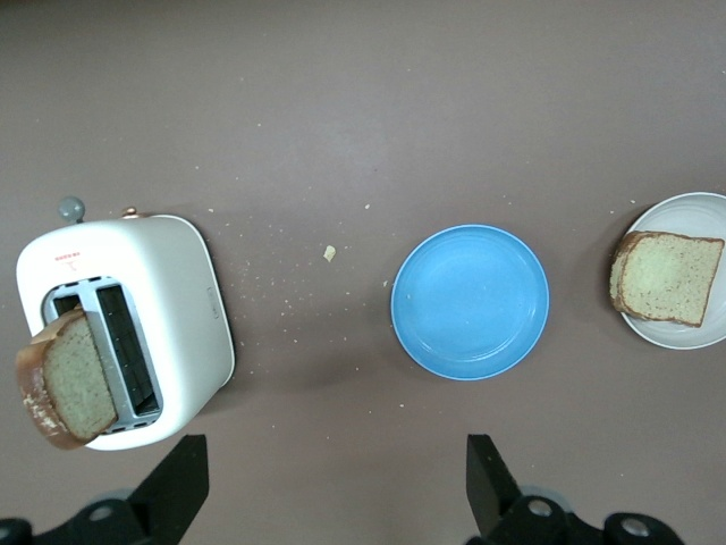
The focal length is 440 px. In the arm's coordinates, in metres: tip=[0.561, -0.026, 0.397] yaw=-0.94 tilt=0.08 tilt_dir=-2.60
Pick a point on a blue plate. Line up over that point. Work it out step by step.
Blue plate: pixel (470, 300)
Going straight down, the gripper lands at: (360, 271)
Offset right in the image ~ 0.141 m
Offset up in the image ~ -0.040 m
Image right, in the arm's axes = (cos(yaw), sin(yaw)) = (cos(-0.94), sin(-0.94)) = (0.590, -0.808)
Image up, in the arm's axes = (-sin(yaw), cos(yaw)) = (0.808, 0.590)
Move = offset right * image right + offset up * image up = 0.141 * (0.590, -0.808) + (-0.040) * (0.808, 0.590) = (0.051, -0.138) m
Target = tip + move = (0.561, -0.026) + (0.051, -0.138) = (0.612, -0.164) m
Distance to move = sqrt(0.051**2 + (-0.138)**2) = 0.147 m
Already lined up (within 0.02 m)? 0.147 >= 0.02, so no
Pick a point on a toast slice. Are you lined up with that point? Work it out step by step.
Toast slice: pixel (61, 379)
Going straight down, the gripper lands at: (360, 271)
Offset right in the image ~ -0.245 m
Offset up in the image ~ -0.052 m
Image right, in the arm's axes = (cos(yaw), sin(yaw)) = (cos(-0.94), sin(-0.94)) = (0.590, -0.808)
Image up, in the arm's axes = (-sin(yaw), cos(yaw)) = (0.808, 0.590)
Move = offset right * image right + offset up * image up = -0.245 * (0.590, -0.808) + (-0.052) * (0.808, 0.590) = (-0.187, 0.167) m
Target = tip + move = (0.561, -0.026) + (-0.187, 0.167) = (0.374, 0.141) m
Distance to move = sqrt((-0.187)**2 + 0.167**2) = 0.251 m
Lined up (within 0.02 m)? 0.251 >= 0.02, so no
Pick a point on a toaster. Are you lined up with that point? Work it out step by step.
Toaster: pixel (137, 271)
Going straight down, the gripper lands at: (360, 271)
Offset right in the image ~ -0.202 m
Offset up in the image ~ 0.029 m
Image right, in the arm's axes = (cos(yaw), sin(yaw)) = (cos(-0.94), sin(-0.94)) = (0.590, -0.808)
Image up, in the arm's axes = (-sin(yaw), cos(yaw)) = (0.808, 0.590)
Move = offset right * image right + offset up * image up = -0.202 * (0.590, -0.808) + 0.029 * (0.808, 0.590) = (-0.096, 0.180) m
Target = tip + move = (0.561, -0.026) + (-0.096, 0.180) = (0.465, 0.154) m
Distance to move = sqrt((-0.096)**2 + 0.180**2) = 0.204 m
Lined up (within 0.02 m)? 0.204 >= 0.02, so no
